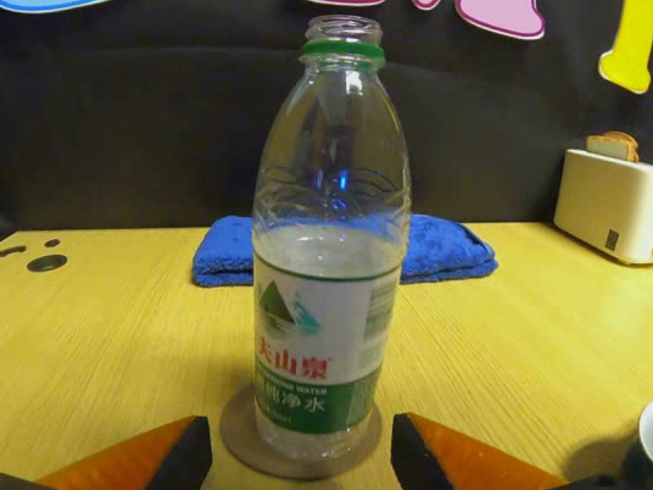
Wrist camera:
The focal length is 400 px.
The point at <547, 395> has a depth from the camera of 23 cm.
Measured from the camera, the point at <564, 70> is 46 cm away.
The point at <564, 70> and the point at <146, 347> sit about 66 cm from each other.
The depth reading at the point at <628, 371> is 24 cm.
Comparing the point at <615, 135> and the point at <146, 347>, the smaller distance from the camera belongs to the point at <146, 347>.
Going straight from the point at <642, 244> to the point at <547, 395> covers 38 cm.
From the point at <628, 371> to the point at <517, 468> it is 25 cm.
